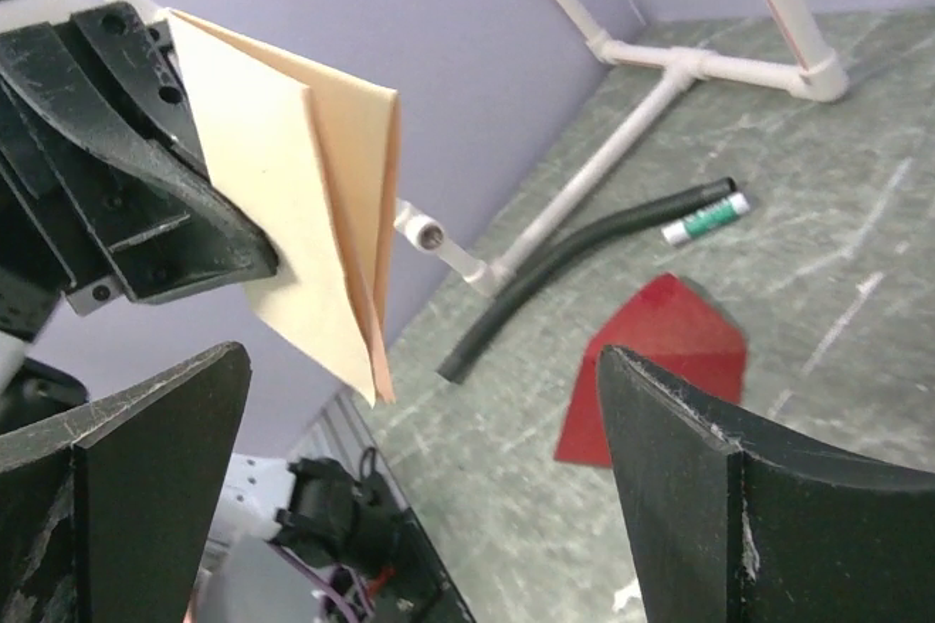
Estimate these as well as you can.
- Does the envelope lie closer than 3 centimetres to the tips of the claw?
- No
